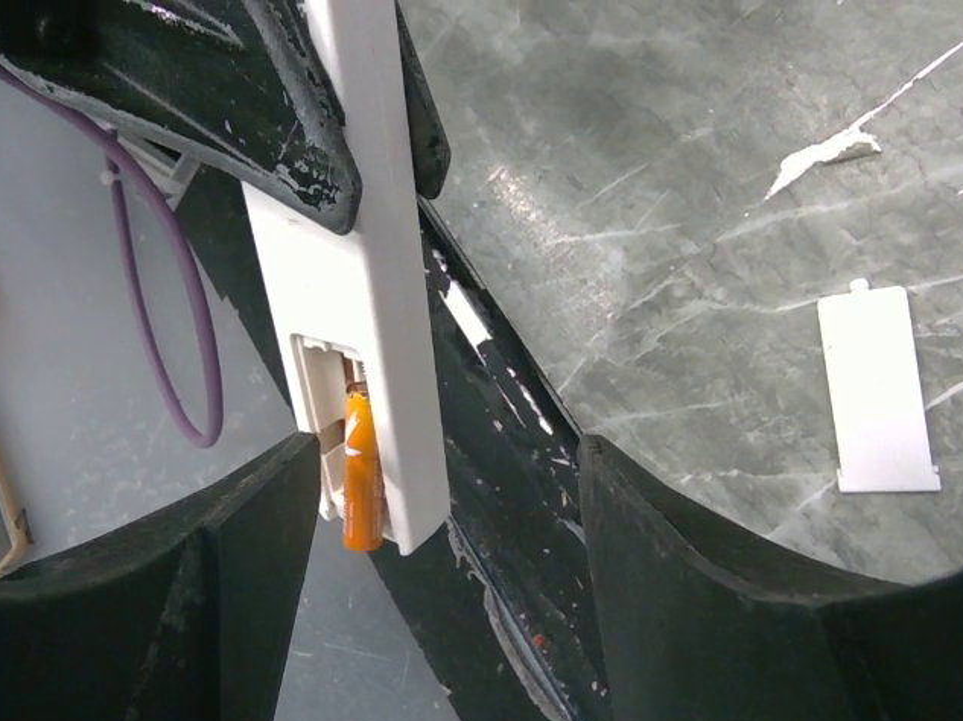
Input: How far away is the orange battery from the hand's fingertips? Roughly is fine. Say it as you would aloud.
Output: three centimetres
